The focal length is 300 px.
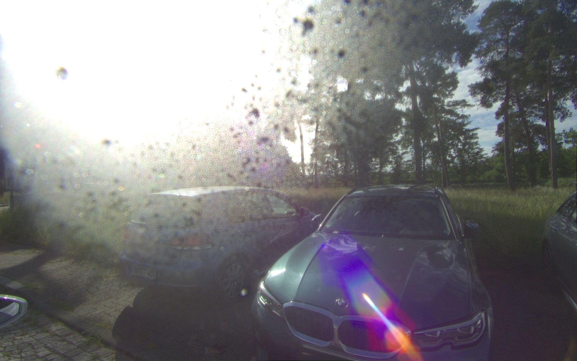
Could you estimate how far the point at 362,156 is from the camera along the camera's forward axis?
27.8 ft

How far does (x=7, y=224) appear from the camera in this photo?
8715mm

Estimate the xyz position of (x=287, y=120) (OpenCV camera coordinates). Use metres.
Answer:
(-0.03, -1.54, 7.21)

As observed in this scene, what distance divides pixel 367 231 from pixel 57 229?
719 centimetres

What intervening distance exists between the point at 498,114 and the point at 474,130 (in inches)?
137

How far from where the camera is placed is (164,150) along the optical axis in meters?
27.1

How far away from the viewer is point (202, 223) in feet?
11.7

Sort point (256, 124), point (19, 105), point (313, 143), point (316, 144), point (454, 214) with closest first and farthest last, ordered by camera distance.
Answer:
point (454, 214) → point (256, 124) → point (19, 105) → point (316, 144) → point (313, 143)

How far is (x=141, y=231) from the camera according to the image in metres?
3.65

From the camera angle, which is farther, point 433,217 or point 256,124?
point 256,124

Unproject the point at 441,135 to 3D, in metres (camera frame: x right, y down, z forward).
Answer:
(23.09, -7.32, 44.79)

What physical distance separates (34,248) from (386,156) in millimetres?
10357

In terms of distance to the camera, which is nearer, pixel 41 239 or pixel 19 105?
pixel 41 239

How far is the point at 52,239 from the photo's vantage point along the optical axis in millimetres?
7066

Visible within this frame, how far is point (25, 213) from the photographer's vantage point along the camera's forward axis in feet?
29.1

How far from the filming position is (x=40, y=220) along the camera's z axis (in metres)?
8.55

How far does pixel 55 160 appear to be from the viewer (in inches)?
2476

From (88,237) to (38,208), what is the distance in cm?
475

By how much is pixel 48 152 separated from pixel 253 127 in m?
64.9

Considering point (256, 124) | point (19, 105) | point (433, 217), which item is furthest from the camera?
point (19, 105)

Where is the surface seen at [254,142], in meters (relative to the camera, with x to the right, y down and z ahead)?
(-2.69, -3.34, 23.51)

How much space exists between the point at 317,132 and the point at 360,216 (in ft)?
155

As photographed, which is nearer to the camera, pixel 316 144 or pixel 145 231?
pixel 145 231
